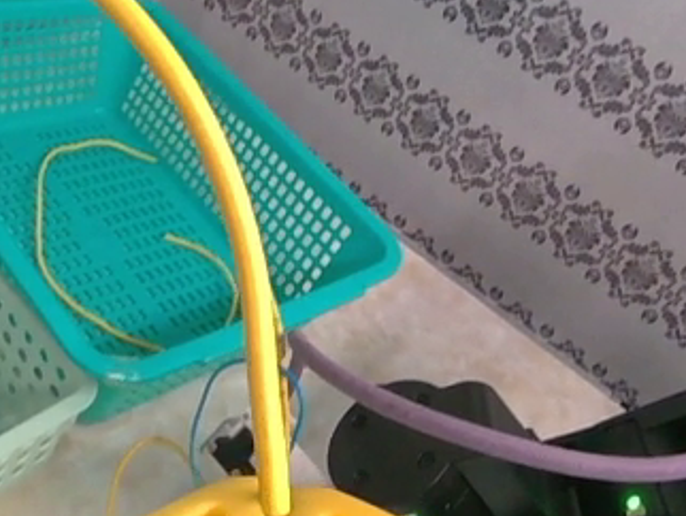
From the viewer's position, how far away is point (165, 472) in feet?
1.677

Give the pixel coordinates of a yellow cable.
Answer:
[150,45]

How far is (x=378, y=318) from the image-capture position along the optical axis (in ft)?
2.278

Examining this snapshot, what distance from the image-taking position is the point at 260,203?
0.652m

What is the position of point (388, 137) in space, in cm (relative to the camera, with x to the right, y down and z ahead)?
(4.4, -12.1, 83.9)

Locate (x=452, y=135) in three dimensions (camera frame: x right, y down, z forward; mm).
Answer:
(103, -117, 803)

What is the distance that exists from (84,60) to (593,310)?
51.4 cm

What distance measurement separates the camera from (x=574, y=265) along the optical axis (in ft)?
2.612

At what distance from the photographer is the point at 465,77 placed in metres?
0.774

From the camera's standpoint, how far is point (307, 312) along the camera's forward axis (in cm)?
50.7

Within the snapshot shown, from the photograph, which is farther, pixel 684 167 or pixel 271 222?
pixel 684 167

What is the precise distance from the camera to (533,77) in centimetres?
74.3

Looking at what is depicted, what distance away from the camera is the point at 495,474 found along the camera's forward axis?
313 millimetres

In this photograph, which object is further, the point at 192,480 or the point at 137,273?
the point at 137,273

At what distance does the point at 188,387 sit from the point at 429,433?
281mm

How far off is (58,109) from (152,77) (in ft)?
0.279

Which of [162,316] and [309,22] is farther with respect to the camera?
[309,22]

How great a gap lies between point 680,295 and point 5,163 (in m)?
0.581
